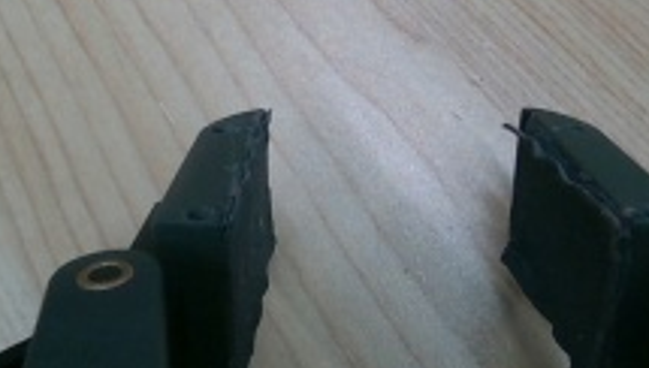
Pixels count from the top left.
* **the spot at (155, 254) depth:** 70mm
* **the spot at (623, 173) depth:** 73mm
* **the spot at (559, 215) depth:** 78mm
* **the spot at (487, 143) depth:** 117mm
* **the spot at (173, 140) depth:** 124mm
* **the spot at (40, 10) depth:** 139mm
